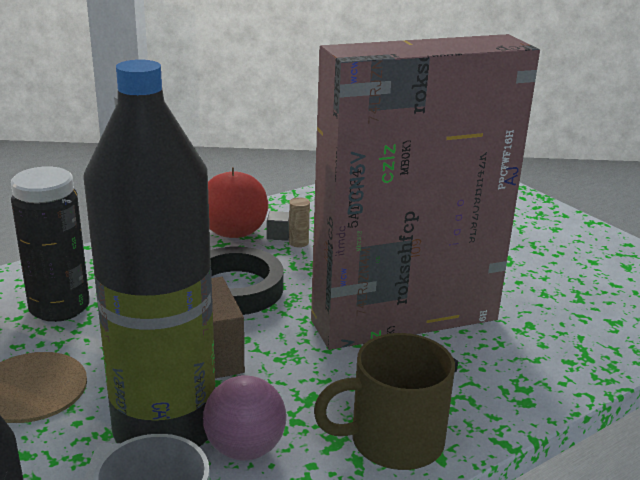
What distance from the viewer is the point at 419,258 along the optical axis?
793 millimetres

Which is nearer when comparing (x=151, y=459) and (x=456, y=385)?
(x=151, y=459)

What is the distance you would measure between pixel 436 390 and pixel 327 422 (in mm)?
93

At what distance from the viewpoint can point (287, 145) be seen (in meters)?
3.788

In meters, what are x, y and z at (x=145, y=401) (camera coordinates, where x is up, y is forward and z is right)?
(-0.125, 0.641, -0.135)

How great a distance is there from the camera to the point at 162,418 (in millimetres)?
650

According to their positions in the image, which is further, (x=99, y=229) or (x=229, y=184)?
(x=229, y=184)

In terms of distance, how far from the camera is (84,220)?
3106mm

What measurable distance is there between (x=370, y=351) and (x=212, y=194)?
356mm

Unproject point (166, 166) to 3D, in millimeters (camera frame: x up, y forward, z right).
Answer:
(50, 566, -105)

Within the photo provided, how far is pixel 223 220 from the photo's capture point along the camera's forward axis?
0.966m

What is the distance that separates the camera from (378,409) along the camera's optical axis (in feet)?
2.120

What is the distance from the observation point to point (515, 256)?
98.9 cm

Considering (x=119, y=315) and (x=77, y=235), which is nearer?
(x=119, y=315)

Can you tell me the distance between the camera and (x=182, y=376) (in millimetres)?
639

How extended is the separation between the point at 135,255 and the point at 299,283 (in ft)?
1.168

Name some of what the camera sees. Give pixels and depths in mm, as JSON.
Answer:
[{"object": "cube", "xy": [278, 225], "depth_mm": 996}, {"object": "mug", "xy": [394, 412], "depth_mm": 640}]

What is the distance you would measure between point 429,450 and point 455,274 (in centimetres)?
20.8
